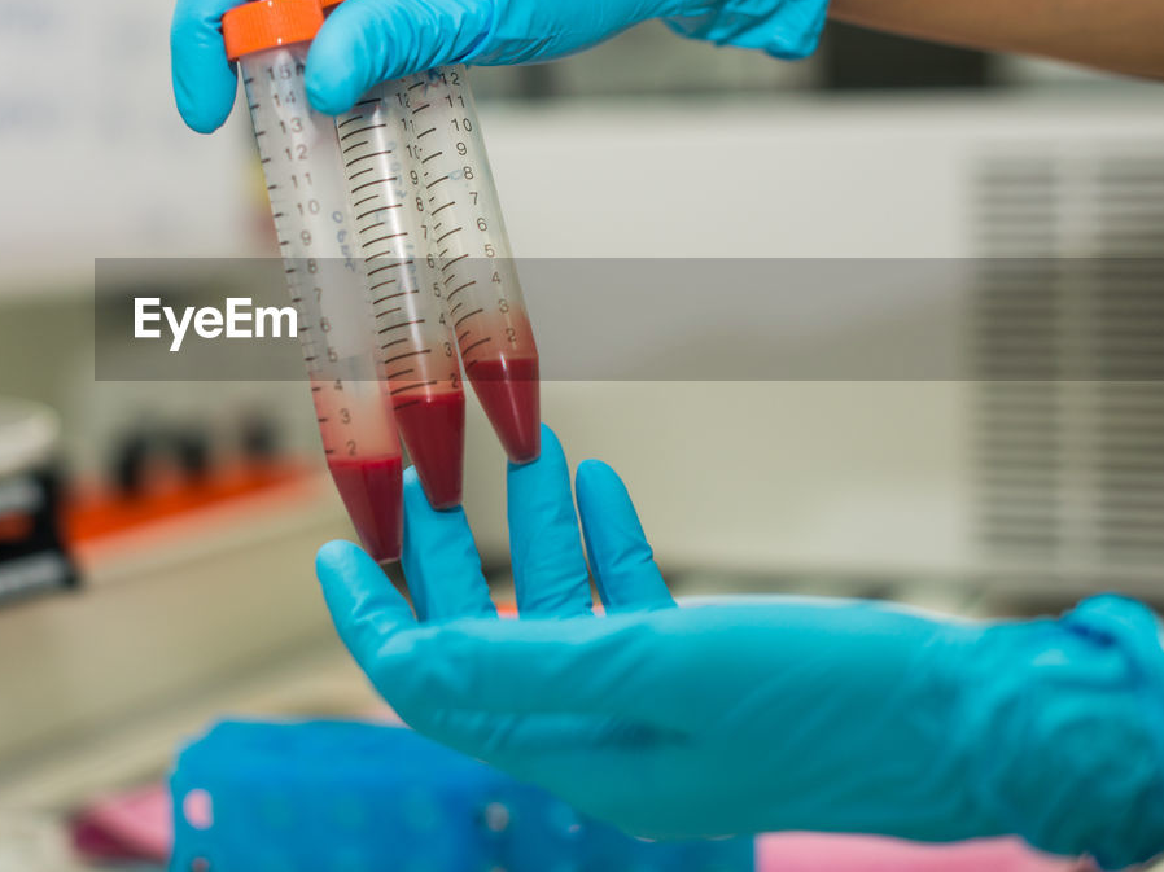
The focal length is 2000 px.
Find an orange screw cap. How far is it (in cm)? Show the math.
Pixel: (271, 23)
Opposite edges: (223, 36), (320, 12)
Span in pixels = √((320 − 223)² + (36 − 12)²) = 100 px
Physical span ≈ 2.1 cm
Depth = focal length × physical span / span in pixels = 2000 × 2.1 / 100 = 42.0 cm
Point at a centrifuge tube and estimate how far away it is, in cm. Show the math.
Pixel: (323, 262)
Opposite edges: (262, 3), (386, 560)
Span in pixels = √((386 − 262)² + (560 − 3)²) = 571 px
Physical span ≈ 11.9 cm
Depth = focal length × physical span / span in pixels = 2000 × 11.9 / 571 = 41.7 cm
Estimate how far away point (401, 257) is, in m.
0.415
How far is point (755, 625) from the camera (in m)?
0.397
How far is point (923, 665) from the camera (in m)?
0.396
